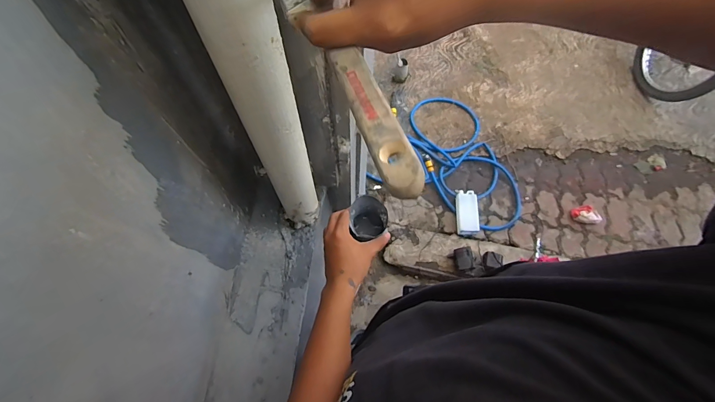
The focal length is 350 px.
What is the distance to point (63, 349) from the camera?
1.004 ft

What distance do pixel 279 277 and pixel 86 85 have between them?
1.757ft

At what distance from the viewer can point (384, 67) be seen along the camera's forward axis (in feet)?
6.737

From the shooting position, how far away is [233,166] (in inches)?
25.59

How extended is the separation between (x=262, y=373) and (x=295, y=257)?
0.788 ft

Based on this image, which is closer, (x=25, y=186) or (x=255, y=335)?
(x=25, y=186)

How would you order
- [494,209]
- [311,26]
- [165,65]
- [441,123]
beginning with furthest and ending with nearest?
[441,123] → [494,209] → [165,65] → [311,26]

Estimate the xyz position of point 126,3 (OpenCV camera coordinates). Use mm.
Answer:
(-226, -194, 341)

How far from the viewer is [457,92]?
199.4 cm

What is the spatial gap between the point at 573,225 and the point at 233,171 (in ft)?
5.460

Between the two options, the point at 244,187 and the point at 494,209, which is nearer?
the point at 244,187

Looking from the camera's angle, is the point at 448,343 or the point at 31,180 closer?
the point at 31,180

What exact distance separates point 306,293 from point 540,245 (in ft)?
4.312

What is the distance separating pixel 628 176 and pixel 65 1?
89.44 inches

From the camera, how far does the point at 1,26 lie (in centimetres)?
23.3

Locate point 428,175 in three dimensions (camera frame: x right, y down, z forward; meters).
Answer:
(0.363, -0.128, 1.771)

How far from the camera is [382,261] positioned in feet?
5.291

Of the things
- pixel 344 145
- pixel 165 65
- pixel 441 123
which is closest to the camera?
pixel 165 65

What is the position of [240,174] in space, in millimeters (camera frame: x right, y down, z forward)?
(-233, -54, 692)

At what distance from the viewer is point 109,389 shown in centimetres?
36.7

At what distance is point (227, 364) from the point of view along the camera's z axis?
674mm

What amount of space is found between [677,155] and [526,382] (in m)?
2.276

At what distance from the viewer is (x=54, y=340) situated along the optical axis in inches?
11.66
